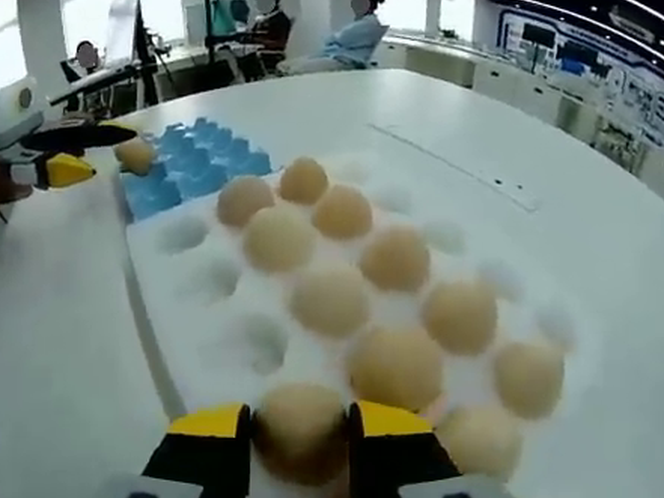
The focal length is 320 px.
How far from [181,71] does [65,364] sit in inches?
92.18

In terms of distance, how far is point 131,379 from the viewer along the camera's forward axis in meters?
0.150

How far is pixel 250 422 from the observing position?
0.104m

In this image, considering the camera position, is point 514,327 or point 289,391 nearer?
point 289,391

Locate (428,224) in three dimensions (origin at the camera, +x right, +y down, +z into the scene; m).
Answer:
(0.071, -0.018, 0.227)

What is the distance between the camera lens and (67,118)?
0.242m

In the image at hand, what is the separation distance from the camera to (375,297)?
0.556ft

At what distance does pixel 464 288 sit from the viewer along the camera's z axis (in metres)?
0.153

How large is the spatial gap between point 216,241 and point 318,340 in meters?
0.101

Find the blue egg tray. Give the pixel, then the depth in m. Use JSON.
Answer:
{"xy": [188, 163], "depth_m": 0.302}

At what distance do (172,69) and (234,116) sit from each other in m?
1.843

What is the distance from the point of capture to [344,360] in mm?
141

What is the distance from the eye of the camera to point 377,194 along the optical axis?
0.253 m

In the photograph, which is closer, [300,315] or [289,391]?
[289,391]

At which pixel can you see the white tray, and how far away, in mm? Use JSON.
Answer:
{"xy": [170, 336], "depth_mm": 146}

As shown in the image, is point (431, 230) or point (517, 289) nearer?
point (517, 289)

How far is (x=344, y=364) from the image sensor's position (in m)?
0.139

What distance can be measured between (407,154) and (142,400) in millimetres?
396

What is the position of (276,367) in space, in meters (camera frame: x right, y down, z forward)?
(-0.025, 0.055, 0.137)
